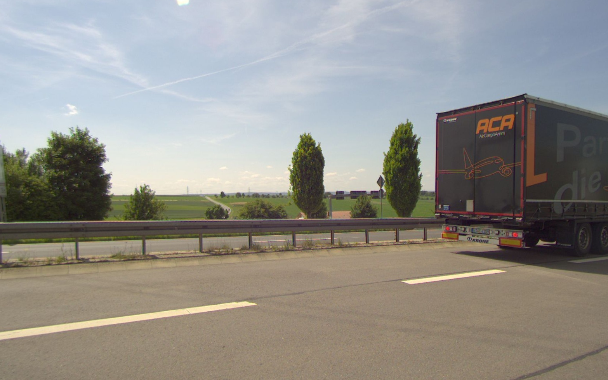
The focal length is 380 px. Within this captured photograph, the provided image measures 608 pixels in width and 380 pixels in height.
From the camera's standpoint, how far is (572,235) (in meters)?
11.0

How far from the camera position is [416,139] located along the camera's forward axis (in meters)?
36.1

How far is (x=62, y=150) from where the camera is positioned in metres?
34.6

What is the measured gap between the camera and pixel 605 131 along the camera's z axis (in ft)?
39.7

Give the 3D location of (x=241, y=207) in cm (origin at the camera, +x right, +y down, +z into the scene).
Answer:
(-794, 208, 4777)

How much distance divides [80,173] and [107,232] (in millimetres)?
31331

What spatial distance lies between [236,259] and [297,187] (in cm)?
2210

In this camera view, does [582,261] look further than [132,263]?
Yes

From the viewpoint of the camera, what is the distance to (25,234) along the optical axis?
6.97 metres

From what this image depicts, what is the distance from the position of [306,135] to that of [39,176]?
23053mm

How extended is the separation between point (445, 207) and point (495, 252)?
173 cm

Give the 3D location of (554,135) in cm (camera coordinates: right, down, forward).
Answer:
(647, -136, 1032)

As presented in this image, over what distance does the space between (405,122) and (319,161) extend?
10206 mm

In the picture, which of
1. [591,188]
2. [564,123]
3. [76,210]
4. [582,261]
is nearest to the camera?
[582,261]

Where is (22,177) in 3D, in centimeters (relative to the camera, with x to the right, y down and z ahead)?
(-2305, -100, 3013)

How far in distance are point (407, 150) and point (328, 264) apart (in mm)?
28648

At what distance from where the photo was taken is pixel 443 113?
11265 millimetres

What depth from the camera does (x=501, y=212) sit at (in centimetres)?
984

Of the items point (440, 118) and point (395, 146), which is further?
point (395, 146)

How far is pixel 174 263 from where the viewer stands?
7.97 m

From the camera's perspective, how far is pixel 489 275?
7.67 m

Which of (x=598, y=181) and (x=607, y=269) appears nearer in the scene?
(x=607, y=269)

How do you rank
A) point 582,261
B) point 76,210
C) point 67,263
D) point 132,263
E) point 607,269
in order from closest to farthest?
point 67,263 → point 132,263 → point 607,269 → point 582,261 → point 76,210
